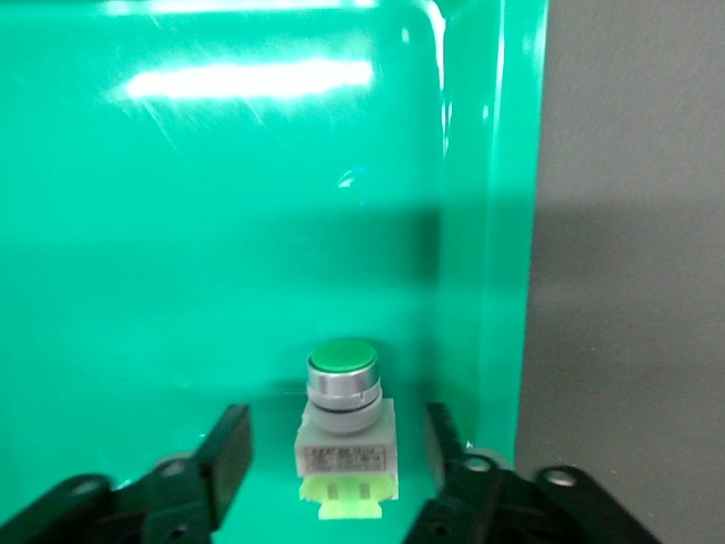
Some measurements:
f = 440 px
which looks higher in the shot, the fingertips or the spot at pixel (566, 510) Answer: The fingertips are higher in the shot.
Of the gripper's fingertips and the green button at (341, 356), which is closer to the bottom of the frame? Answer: The gripper's fingertips are nearer the bottom of the frame than the green button at (341, 356).
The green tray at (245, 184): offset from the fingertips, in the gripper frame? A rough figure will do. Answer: It's 3 cm left, 10 cm up and 1 cm forward in the gripper's frame.
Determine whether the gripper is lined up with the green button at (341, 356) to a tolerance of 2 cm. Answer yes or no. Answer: no
